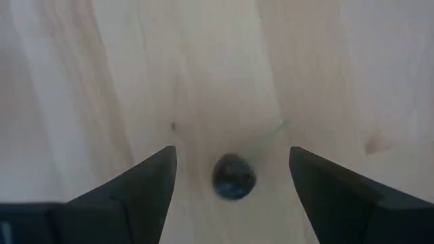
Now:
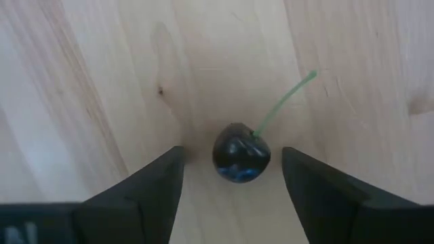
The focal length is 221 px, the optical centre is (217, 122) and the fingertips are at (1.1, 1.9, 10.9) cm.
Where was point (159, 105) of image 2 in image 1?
[171, 137]
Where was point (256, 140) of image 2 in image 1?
[246, 168]
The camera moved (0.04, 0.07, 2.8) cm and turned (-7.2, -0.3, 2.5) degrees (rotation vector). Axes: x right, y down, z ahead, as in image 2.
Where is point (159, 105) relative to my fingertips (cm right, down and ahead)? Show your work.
Match in image 1: (171, 137)
Lens distortion: small
Corrected for the turn = (171, 137) rotated by (7.2, 0.3, -2.5) degrees = (172, 111)
Disparity in x = 172 - 159 = 13 px
Pixels from centre = 172 - 217 = -45 px
Depth = (focal length * move right - pixels from centre * move ahead) / disparity = (221 * 0.04 - (-45) * 2.8) / 13 = (8.84 - (-126)) / 13 = 134.84 / 13 = 10.4 cm
Right of the camera = (x - centre x) * depth / focal length = (159 - 217) * 10.4 / 221 = -2.7 cm
Down from the camera = (y - centre y) * depth / focal length = (105 - 122) * 10.4 / 221 = -0.8 cm
From the fingertips = (right, down, depth) - fingertips = (-2.7, -0.8, 10.4) - (1.1, 1.9, 10.9) = (-3.8, -2.7, -0.5) cm
Would closing now pinch that exact spot? no
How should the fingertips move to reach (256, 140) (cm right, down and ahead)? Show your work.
Match in image 1: (246, 168)
Lens distortion: small
Corrected for the turn = (246, 168) rotated by (7.2, 0.3, -2.5) degrees = (248, 138)
Disparity in x = 248 - 256 = -8 px, too small to triangulate
Depth by eye: about 8.9 cm
Right of the camera = (x - centre x) * depth / focal length = (256 - 217) * 8.9 / 221 = 1.6 cm
Down from the camera = (y - centre y) * depth / focal length = (140 - 122) * 8.9 / 221 = 0.7 cm
From the fingertips = (right, down, depth) - fingertips = (1.6, 0.7, 8.9) - (1.1, 1.9, 10.9) = (0.5, -1.2, -2.0) cm
Would closing now pinch that exact spot? maybe
